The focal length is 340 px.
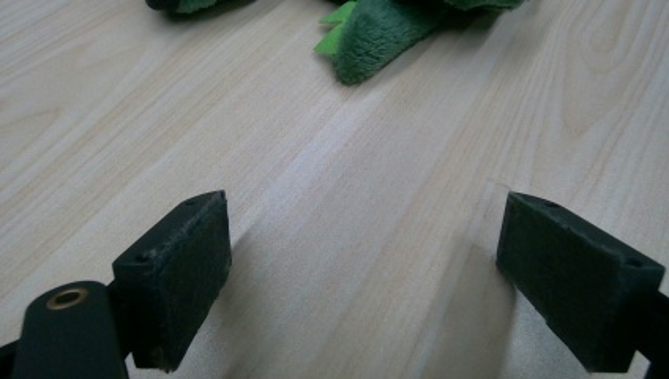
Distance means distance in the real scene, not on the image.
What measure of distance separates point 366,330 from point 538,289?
0.145 ft

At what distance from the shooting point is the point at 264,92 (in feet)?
0.442

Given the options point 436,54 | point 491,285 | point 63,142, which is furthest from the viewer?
point 436,54

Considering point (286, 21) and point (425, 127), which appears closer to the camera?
point (425, 127)

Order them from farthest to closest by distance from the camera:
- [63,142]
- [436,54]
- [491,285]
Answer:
[436,54] > [63,142] > [491,285]

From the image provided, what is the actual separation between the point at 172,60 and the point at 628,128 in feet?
0.595

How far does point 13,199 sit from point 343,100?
118 mm

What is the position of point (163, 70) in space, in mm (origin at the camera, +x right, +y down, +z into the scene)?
(-71, -49, 140)

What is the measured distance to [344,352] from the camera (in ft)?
0.301

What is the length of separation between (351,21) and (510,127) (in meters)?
0.072

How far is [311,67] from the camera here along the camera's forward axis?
0.463 ft

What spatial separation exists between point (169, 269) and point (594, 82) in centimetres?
16.5

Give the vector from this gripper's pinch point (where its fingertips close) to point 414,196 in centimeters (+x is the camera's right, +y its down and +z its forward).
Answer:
(1.7, -0.5, 0.0)

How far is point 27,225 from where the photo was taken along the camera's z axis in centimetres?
10.8

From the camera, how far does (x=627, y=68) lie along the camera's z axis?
141 mm

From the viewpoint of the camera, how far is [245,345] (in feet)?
0.304

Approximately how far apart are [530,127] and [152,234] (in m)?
0.129

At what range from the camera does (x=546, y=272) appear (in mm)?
73

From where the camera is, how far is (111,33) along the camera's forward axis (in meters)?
0.150

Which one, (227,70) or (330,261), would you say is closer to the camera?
(330,261)

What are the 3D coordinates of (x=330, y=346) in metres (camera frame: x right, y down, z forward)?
(-0.001, 0.042, 0.092)

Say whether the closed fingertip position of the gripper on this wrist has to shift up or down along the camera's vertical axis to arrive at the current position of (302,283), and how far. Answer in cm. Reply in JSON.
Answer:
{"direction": "down", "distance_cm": 2.0}

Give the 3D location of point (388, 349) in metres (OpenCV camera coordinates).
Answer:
(0.015, 0.043, 0.092)

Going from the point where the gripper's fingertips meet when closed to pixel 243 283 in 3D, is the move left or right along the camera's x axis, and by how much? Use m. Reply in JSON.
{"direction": "left", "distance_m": 0.036}

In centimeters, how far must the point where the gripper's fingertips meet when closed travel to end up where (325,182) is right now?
1.6

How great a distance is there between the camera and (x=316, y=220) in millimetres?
109

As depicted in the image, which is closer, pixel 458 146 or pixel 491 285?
pixel 491 285
